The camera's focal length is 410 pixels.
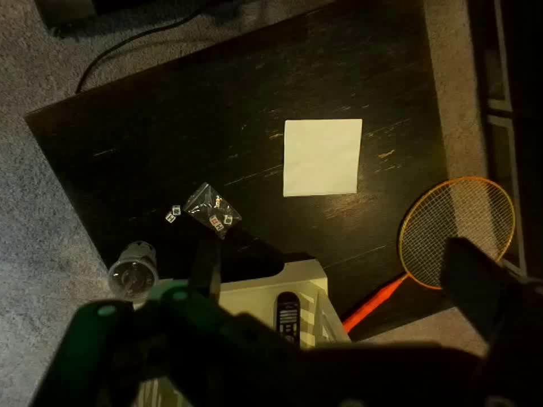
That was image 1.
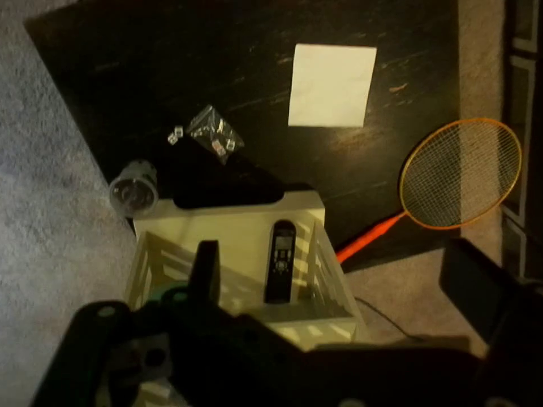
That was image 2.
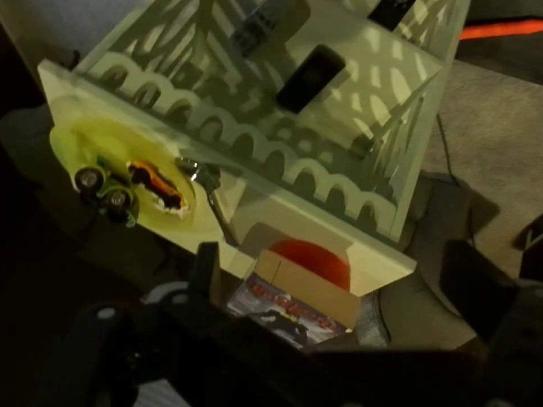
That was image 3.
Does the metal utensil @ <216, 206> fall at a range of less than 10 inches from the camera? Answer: no
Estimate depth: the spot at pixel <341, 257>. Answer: 17.7 inches
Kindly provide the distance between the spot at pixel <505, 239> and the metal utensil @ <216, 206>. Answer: 82.0 inches
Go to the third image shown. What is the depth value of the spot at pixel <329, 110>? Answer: 29.6 inches
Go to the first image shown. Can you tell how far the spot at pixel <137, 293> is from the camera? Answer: 31.3 inches
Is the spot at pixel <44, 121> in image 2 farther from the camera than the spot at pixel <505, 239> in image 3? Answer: no
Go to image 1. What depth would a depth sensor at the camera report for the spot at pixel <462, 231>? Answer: 40.8 inches
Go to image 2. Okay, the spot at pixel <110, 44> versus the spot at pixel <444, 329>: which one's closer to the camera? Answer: the spot at pixel <110, 44>
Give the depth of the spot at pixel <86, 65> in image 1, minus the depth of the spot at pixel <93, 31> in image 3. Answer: -33.3 inches
